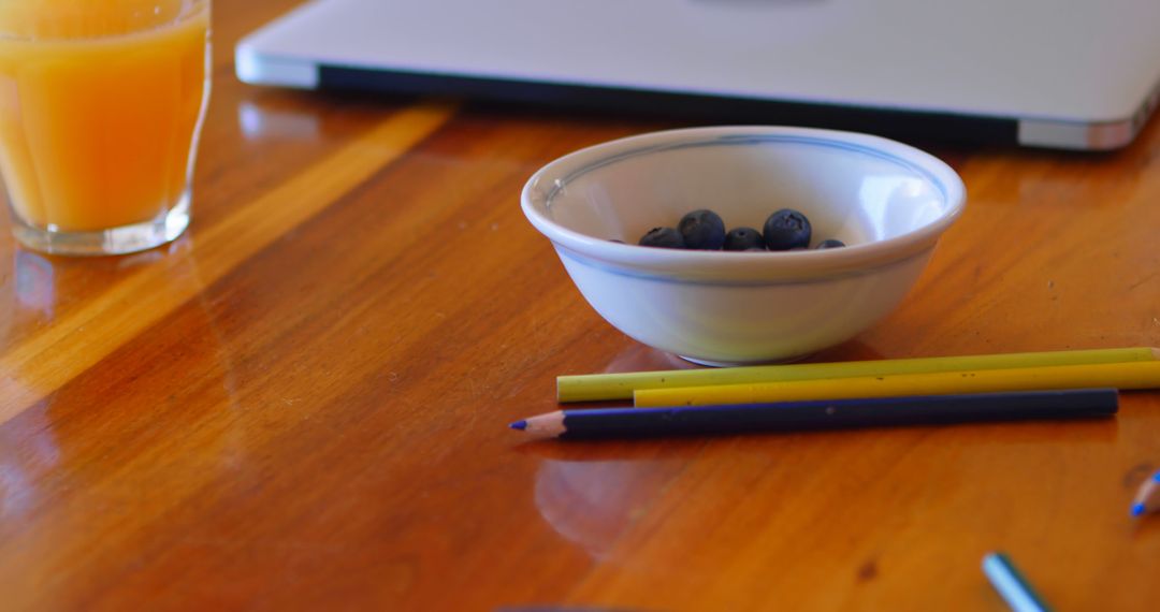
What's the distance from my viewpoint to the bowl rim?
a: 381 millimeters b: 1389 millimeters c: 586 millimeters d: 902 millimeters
c

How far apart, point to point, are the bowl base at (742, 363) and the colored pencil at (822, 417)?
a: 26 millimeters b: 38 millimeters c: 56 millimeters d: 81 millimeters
b

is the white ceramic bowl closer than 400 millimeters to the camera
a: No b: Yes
a

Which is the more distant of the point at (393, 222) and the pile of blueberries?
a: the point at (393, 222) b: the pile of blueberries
a

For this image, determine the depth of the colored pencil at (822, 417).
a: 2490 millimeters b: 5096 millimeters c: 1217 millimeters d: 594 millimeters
d

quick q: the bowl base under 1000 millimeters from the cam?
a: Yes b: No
a

